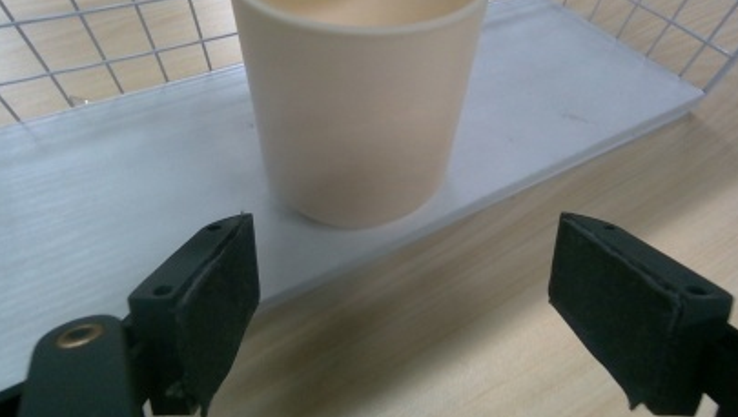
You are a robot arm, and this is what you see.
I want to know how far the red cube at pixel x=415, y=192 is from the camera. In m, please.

Not visible

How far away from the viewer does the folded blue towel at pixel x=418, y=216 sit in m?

Not in the image

